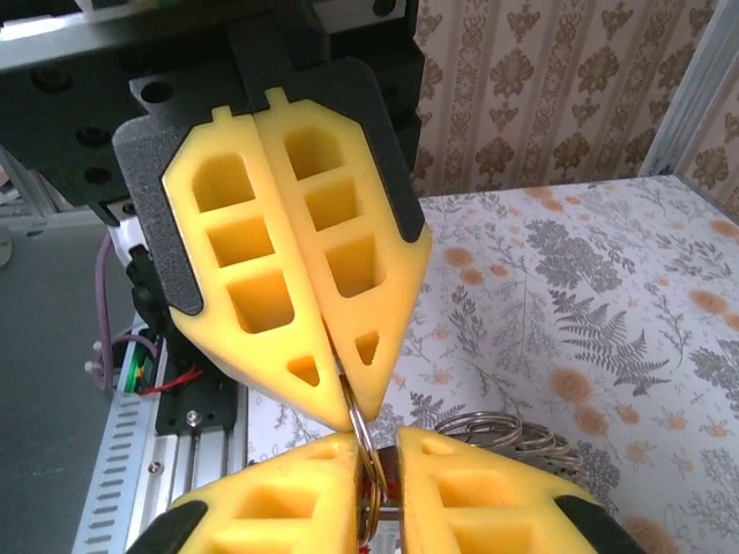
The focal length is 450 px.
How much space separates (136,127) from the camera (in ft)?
0.28

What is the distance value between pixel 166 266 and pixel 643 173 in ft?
3.12

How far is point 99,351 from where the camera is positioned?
47.2 centimetres

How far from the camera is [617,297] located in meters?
0.55

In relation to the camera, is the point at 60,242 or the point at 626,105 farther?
the point at 626,105

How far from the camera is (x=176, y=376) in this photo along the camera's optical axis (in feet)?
1.47

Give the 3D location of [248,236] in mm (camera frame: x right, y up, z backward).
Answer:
(-24, 8, -87)

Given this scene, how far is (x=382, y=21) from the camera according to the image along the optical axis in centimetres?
11.4

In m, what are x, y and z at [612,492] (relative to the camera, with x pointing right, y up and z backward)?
(0.204, -0.183, -0.379)

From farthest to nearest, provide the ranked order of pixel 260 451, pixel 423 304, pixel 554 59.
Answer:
pixel 554 59 > pixel 423 304 > pixel 260 451

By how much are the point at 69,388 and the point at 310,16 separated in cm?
48.7

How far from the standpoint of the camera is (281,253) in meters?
0.08

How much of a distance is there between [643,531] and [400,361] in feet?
0.82

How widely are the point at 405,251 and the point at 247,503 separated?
0.05 metres

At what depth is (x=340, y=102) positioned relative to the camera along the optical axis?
0.09m

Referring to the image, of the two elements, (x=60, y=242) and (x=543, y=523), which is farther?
(x=60, y=242)

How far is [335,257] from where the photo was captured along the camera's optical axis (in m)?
0.09
